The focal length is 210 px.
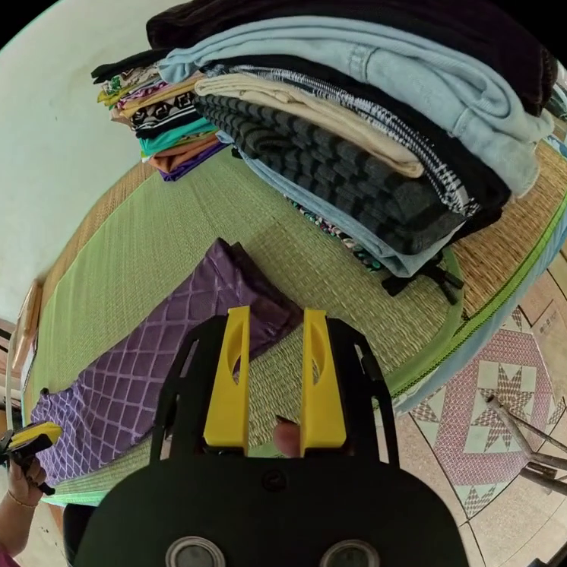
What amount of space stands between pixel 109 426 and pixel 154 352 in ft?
0.60

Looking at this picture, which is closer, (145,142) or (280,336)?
(280,336)

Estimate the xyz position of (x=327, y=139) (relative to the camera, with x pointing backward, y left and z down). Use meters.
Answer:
(-0.162, -0.037, -0.124)

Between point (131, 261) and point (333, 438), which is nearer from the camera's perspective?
point (333, 438)

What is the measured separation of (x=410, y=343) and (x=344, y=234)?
0.14 m

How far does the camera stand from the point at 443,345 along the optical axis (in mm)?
189

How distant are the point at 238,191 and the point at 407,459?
1090 mm

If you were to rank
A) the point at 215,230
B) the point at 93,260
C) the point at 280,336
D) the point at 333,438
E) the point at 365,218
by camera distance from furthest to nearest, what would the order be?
the point at 93,260, the point at 215,230, the point at 280,336, the point at 365,218, the point at 333,438

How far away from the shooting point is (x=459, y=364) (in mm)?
213

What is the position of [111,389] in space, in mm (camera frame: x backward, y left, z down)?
(-268, 302, 172)

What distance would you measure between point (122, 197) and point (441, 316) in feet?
3.36

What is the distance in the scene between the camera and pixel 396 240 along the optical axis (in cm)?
16.2

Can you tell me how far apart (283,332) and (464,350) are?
228mm

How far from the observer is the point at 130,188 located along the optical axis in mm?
695

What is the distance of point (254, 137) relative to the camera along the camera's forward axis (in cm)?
21.4

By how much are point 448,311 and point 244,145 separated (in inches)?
12.61

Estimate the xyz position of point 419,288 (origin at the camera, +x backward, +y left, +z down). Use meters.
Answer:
(-0.226, -0.160, 0.001)

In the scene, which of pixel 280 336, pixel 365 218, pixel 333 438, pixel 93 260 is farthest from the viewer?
pixel 93 260

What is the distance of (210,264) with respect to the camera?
0.28 m

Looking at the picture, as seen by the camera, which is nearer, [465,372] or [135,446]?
[135,446]

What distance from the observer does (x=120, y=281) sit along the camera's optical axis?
423 mm

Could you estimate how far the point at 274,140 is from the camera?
21.2 centimetres

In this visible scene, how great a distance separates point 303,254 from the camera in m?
0.29
